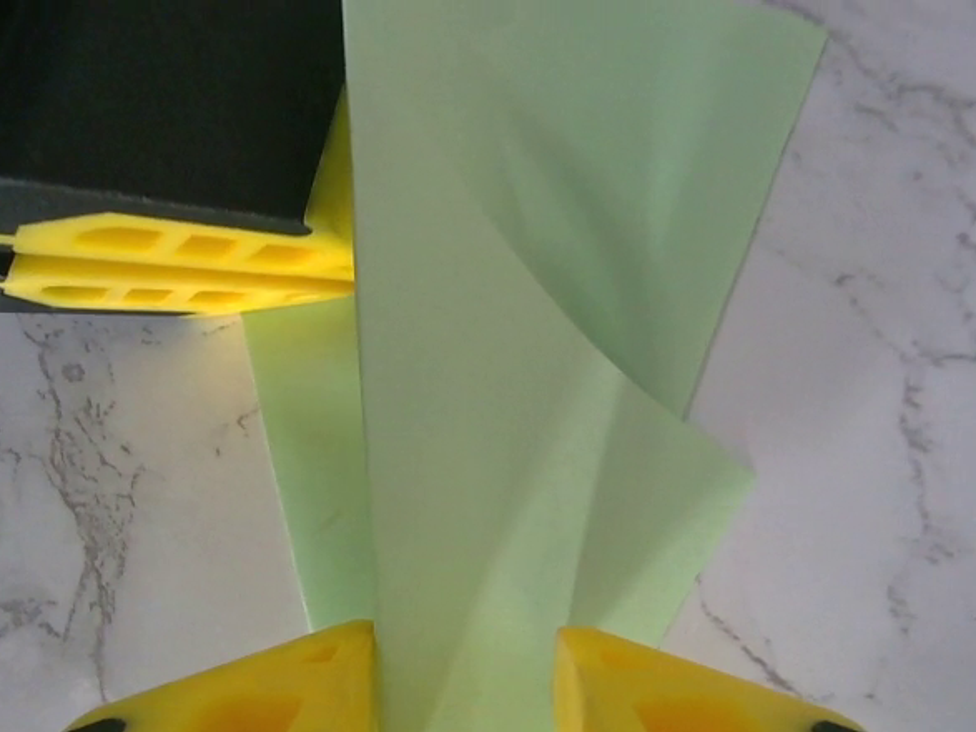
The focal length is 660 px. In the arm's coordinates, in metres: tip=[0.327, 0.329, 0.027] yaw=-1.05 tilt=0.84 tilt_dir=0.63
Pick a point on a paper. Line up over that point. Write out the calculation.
Paper: at (564, 165)
Where the gripper would land: (477, 659)
Offset right in the picture ≈ 0.018 m
Offset up in the picture ≈ 0.089 m
Picture right, in the arm's axes = (cos(yaw), sin(yaw)) = (cos(-1.05), sin(-1.05)) = (0.498, -0.867)
Picture up, in the arm's axes = (-sin(yaw), cos(yaw)) = (0.867, 0.498)
Move = offset right × picture right + offset up × picture up = 0.018 × (0.498, -0.867) + 0.089 × (0.867, 0.498) = (0.086, 0.029) m
Goal = tip + move = (0.327, 0.329) + (0.086, 0.029) = (0.413, 0.358) m
Distance to move = √(0.086² + 0.029²) = 0.091 m
Lined up to begin with (within 0.02 m)? 0.091 ≥ 0.02, so no
